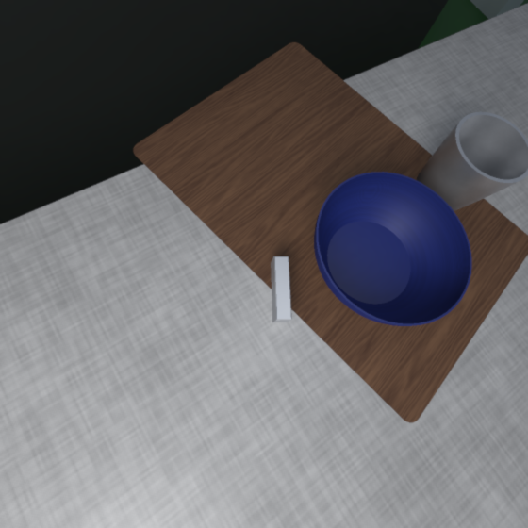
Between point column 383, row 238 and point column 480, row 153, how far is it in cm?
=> Roughly 14.2 centimeters.
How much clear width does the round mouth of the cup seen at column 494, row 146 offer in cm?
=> Roughly 7.2 centimeters.
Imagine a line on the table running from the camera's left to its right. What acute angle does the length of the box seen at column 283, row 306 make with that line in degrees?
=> Roughly 89 deg.
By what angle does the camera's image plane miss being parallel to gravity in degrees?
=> Roughly 71 deg.
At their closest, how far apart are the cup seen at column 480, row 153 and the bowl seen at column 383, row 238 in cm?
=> Roughly 2.7 centimeters.
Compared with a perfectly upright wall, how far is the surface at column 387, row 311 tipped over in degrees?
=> Roughly 37 deg.
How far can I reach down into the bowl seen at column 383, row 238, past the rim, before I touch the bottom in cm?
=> Roughly 5.0 centimeters.
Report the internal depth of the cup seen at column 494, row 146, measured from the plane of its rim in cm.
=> Roughly 6.8 centimeters.
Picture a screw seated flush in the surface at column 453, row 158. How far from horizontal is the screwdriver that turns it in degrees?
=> Roughly 5 deg.
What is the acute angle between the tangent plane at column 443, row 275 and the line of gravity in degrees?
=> Roughly 26 deg.
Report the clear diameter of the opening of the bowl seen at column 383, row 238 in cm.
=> Roughly 14.0 centimeters.
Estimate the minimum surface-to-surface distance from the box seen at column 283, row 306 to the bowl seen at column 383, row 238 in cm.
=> Roughly 2.5 centimeters.
